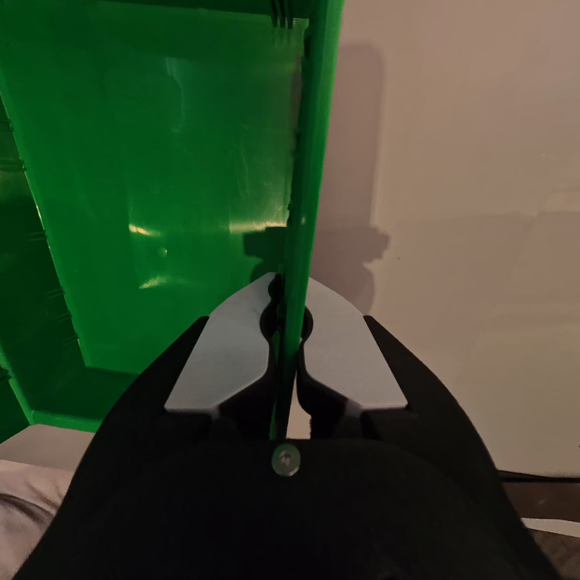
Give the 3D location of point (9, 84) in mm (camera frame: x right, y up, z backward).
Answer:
(-167, 122, -145)

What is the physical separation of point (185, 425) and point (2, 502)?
24.36 inches

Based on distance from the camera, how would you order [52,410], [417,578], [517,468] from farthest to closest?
[517,468] → [52,410] → [417,578]

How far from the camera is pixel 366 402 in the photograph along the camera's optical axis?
0.214 feet

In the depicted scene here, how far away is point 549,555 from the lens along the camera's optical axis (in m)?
1.496

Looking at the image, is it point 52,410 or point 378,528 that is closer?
point 378,528

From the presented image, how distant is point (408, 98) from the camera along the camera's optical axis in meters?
0.133

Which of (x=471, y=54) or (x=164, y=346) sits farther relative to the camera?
(x=164, y=346)

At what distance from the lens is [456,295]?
176mm

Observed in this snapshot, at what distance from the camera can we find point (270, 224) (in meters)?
0.163

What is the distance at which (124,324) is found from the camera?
20.9 cm

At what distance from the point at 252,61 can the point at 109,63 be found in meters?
0.082

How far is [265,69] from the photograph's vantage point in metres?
0.130

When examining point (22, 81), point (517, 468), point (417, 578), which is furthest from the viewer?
point (517, 468)

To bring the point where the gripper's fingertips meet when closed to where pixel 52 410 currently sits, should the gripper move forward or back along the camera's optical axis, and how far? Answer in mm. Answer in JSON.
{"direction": "forward", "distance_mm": 50}

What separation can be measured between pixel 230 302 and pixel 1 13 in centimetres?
20.5

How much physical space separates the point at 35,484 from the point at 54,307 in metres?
0.437

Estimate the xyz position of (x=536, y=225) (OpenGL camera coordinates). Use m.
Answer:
(0.179, 0.047, -0.176)

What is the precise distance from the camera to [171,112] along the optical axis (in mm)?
143

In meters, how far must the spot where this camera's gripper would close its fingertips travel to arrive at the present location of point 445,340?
0.140

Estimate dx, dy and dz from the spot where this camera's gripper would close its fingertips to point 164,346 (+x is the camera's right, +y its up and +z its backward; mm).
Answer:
(-110, -57, -70)

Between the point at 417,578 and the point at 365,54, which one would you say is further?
the point at 365,54

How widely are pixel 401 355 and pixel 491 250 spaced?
135mm

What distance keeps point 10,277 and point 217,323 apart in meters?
0.179

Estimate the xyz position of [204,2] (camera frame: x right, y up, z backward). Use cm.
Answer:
(-4.2, 14.1, -11.9)

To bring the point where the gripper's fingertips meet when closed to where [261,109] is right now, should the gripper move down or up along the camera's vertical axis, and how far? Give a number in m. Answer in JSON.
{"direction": "up", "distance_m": 0.095}

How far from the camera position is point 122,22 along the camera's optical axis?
5.03 inches
